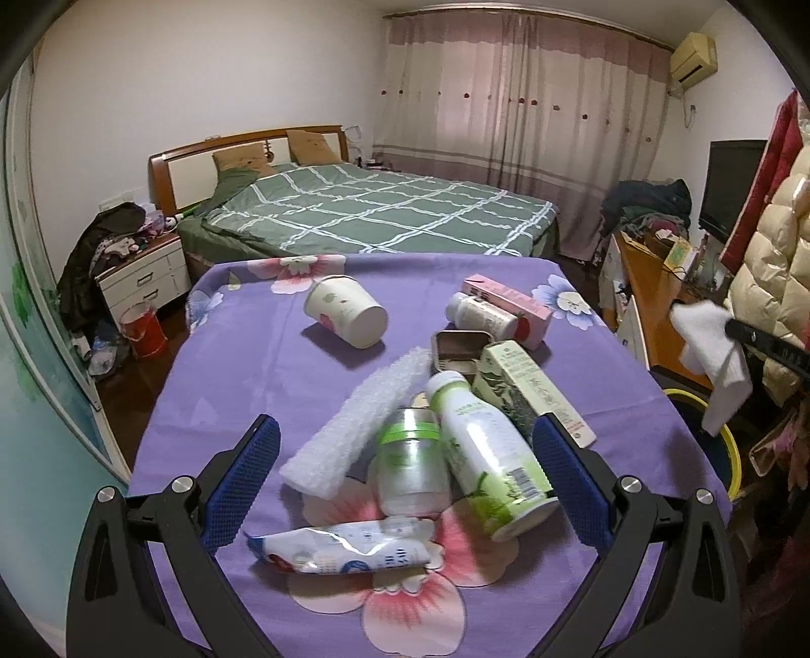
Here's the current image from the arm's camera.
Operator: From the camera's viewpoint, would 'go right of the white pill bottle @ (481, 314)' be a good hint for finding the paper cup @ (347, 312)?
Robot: no
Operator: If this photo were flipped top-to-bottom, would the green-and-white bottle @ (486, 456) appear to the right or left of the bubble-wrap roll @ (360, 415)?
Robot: right
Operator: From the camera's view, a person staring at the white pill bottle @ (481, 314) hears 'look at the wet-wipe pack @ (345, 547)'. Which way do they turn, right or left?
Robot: left
